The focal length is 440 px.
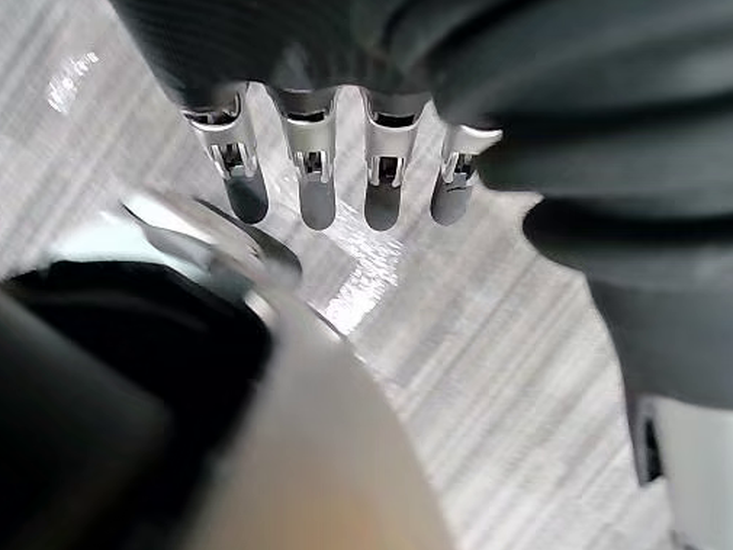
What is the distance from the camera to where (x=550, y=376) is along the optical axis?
707 millimetres

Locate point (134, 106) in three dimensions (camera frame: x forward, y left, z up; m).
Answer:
(0.564, 0.296, 0.214)

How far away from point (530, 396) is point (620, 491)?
281 mm

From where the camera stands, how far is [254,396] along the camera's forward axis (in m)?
0.11

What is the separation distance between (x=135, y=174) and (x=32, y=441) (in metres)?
0.59

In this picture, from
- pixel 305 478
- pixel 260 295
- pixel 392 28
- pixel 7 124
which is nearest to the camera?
pixel 392 28

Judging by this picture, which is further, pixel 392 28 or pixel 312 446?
pixel 312 446

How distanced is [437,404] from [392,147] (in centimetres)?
59.9

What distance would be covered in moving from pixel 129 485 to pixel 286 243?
0.54m

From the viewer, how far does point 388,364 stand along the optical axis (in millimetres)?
654

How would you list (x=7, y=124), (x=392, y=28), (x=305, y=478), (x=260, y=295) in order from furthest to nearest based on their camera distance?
(x=7, y=124), (x=260, y=295), (x=305, y=478), (x=392, y=28)

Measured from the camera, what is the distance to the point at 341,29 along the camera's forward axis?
0.07 m

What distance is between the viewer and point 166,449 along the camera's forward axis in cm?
8.1

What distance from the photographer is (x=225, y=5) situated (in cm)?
6.6

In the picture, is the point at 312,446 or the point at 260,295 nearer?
the point at 312,446

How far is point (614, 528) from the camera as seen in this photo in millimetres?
792

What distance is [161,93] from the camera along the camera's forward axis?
1.855ft

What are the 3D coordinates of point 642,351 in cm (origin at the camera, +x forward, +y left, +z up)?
(6.2, -4.0, -1.1)

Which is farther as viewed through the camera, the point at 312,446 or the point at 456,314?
the point at 456,314

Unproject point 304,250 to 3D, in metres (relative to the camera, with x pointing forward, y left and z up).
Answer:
(0.608, 0.085, 0.032)

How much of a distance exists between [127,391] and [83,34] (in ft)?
2.09

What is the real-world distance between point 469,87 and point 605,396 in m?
0.82

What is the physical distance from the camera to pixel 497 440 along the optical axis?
0.71m
